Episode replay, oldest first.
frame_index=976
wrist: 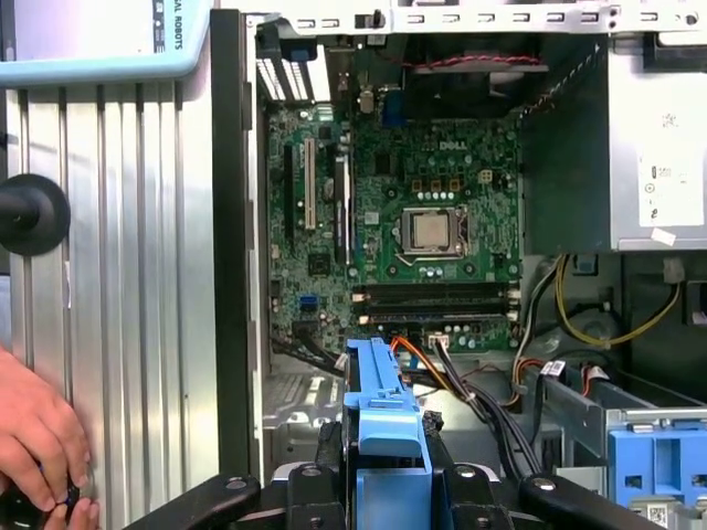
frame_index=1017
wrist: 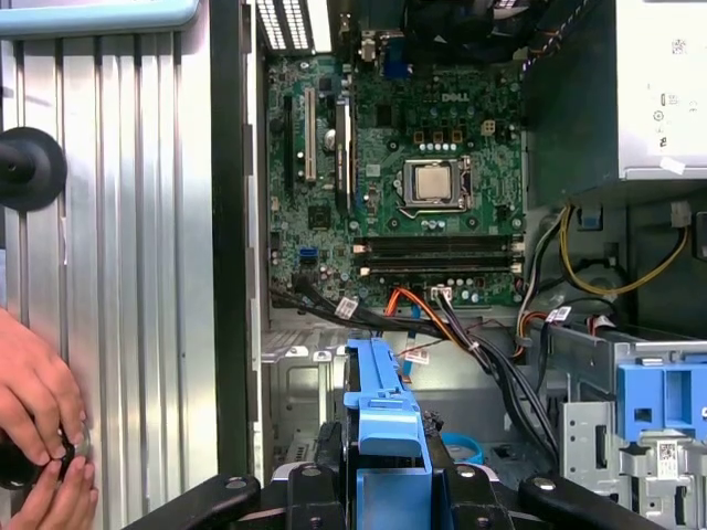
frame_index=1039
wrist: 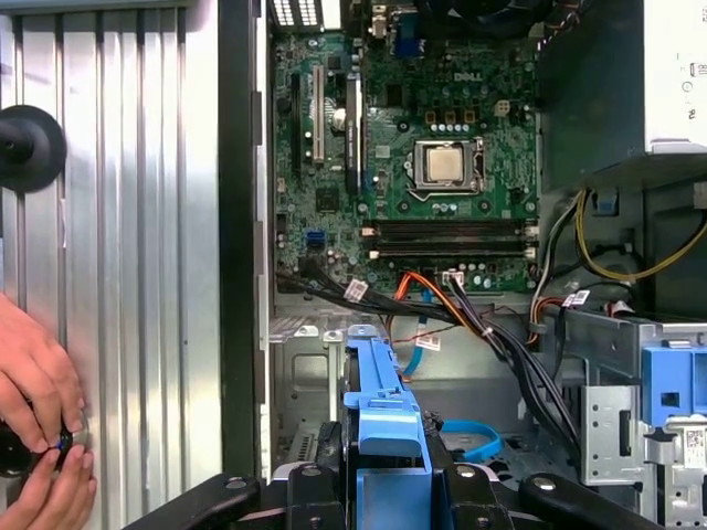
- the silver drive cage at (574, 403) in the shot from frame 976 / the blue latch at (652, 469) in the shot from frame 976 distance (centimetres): 5.9
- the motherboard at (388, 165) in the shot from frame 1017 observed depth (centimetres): 41.9
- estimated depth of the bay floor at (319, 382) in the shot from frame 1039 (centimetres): 42.3
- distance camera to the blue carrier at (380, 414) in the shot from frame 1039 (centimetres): 13.4
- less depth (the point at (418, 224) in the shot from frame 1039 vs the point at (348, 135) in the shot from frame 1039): point at (348, 135) in the shot from frame 1039
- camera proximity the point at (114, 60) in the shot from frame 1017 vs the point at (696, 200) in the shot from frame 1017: point at (696, 200) in the shot from frame 1017
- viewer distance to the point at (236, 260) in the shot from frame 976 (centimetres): 27.2
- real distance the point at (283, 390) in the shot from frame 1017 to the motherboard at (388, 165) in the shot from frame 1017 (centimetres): 24.3
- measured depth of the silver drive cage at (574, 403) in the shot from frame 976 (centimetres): 32.0
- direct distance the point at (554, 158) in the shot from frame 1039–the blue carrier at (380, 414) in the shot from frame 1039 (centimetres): 34.2
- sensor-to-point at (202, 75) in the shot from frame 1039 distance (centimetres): 42.4
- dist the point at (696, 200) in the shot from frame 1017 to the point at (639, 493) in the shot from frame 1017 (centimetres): 21.3
